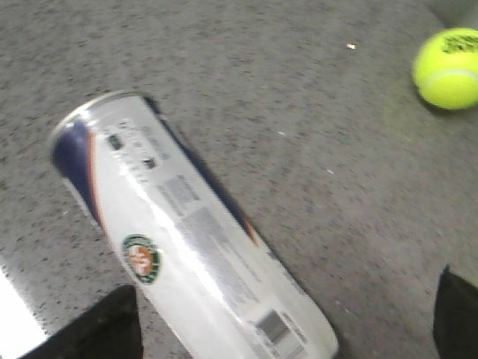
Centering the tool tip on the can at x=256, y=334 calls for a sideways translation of 1.5cm to the left.
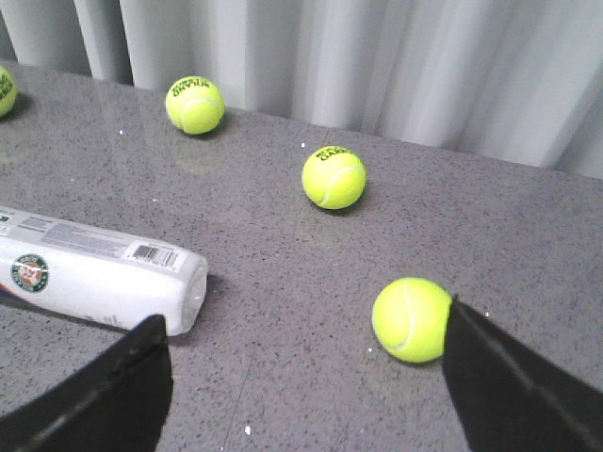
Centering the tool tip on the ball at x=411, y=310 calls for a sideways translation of 8.3cm to the right.
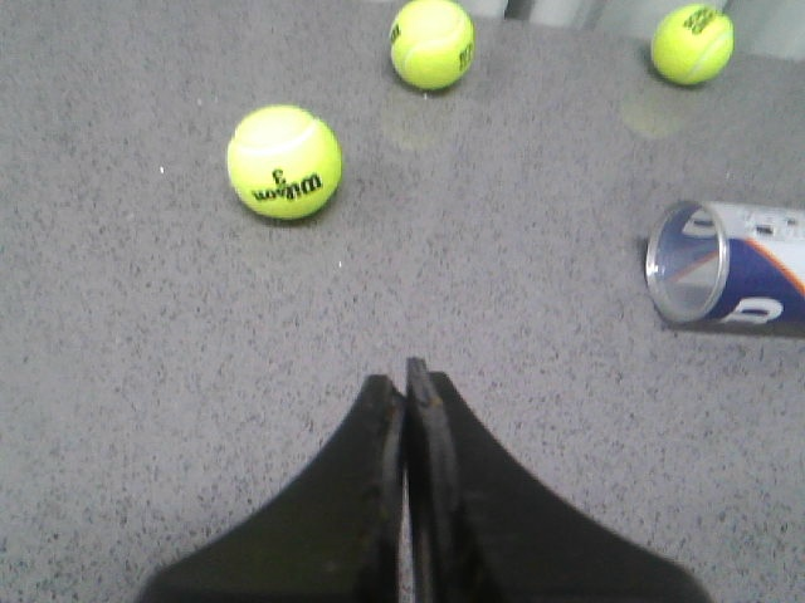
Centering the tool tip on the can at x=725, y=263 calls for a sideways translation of 18.0cm to the right.
